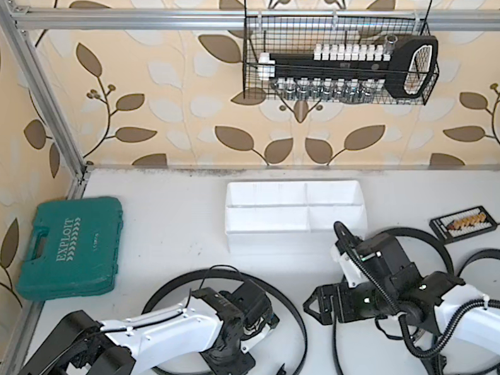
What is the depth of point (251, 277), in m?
0.993
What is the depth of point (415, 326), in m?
0.637
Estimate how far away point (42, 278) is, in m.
0.981
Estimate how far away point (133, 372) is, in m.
0.471
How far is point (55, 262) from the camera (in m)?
0.990
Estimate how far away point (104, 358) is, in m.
0.459
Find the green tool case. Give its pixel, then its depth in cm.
(75, 245), 100.9 cm
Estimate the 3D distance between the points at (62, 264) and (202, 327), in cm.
52.7
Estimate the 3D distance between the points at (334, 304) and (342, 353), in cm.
18.6
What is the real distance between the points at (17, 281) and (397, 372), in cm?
80.0
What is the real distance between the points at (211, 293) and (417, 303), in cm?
29.4
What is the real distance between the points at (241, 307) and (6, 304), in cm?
54.9
